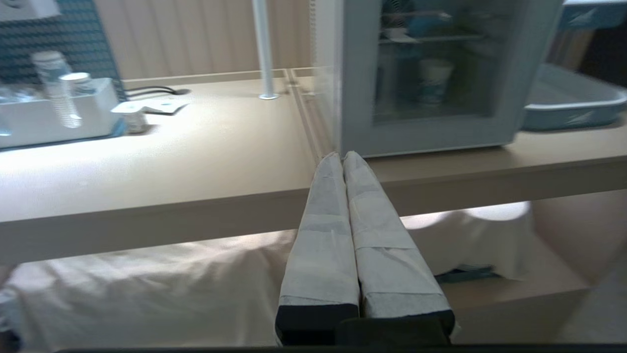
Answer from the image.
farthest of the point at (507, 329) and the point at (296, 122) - The point at (507, 329).
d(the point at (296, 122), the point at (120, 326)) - 70.1 cm.
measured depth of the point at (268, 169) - 63.9 cm.
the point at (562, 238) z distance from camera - 104.9 cm.
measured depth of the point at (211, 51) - 108.7 cm.
